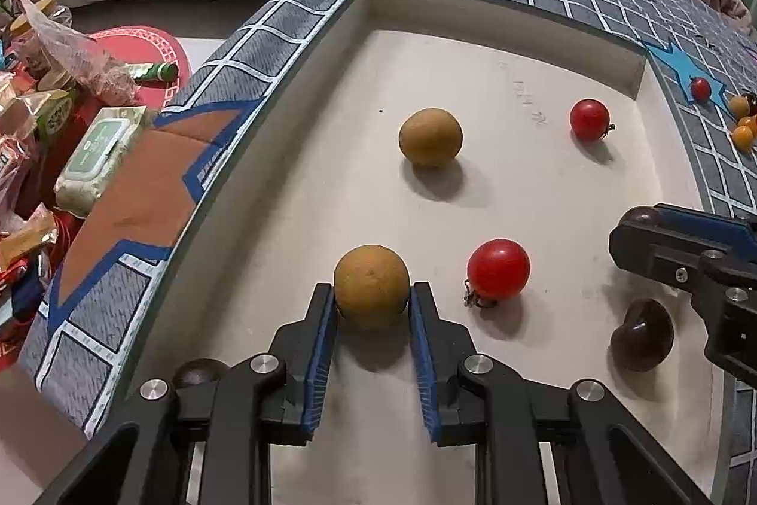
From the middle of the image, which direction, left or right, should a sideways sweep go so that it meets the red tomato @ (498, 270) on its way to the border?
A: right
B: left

A: right

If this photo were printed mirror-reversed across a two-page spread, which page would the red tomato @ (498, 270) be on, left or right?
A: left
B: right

A: left

